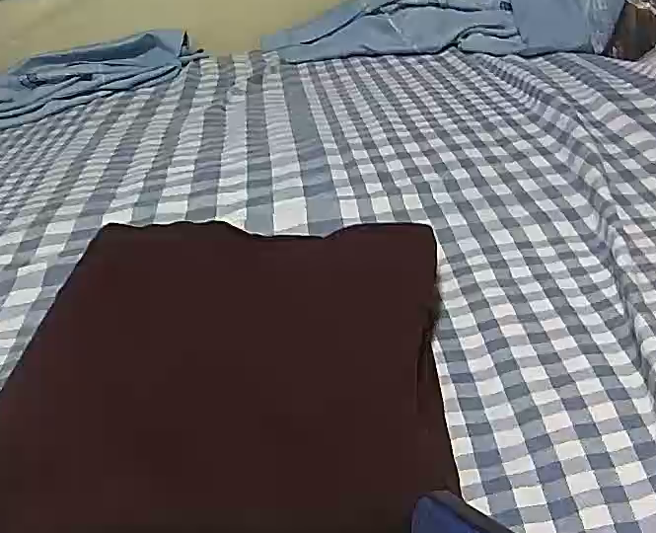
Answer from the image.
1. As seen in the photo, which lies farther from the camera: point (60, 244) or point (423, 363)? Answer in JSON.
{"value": "point (60, 244)"}
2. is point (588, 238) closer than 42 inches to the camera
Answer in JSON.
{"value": true}
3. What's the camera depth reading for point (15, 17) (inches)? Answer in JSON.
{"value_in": 54.0}
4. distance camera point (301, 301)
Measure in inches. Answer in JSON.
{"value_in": 21.1}
